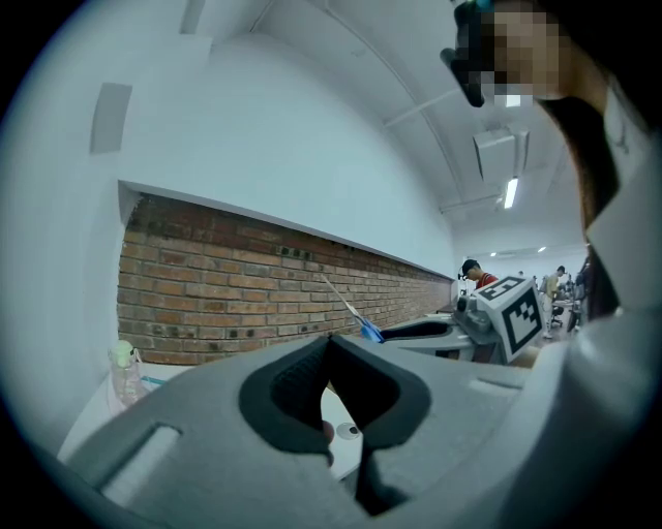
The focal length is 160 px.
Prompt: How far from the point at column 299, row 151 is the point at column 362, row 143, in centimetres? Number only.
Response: 74

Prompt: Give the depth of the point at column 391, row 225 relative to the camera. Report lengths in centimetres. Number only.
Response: 129

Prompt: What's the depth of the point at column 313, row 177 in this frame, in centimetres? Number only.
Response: 77

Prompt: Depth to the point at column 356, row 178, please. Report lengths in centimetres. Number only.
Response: 101

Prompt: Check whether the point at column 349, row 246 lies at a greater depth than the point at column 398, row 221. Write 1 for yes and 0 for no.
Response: 0

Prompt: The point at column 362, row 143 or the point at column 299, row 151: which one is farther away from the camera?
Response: point at column 362, row 143

